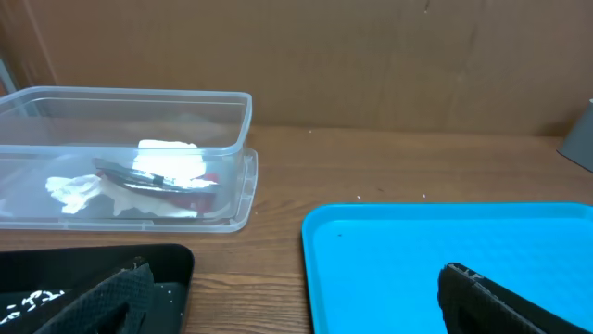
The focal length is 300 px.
### Find the distance between the point at 341,24 and the camera. Tell me briefly.
Around 20.7 inches.

### Length of the straight line joining the point at 18,83 and the point at 138,221? Tell me briefly.
Looks like 20.1 inches.

### How far is the point at 18,83 from where the picture was taken? Tell me briefly.
Roughly 23.5 inches.

### Report the depth value at the point at 138,221. Tell me briefly.
13.4 inches or so.

### Any idea how far the point at 218,291 is from the point at 341,24? Answer in a sentence.
It comes to 18.4 inches.

### If you measured from the camera, would the point at 550,208 or the point at 253,131 be closer? Tell me briefly.
Going with the point at 550,208.

### What distance separates the point at 218,291 from the camera? Tell me briefly.
Approximately 11.0 inches.

### What's the distance from my viewpoint to the point at 260,212? Tell me briefly.
About 15.0 inches.

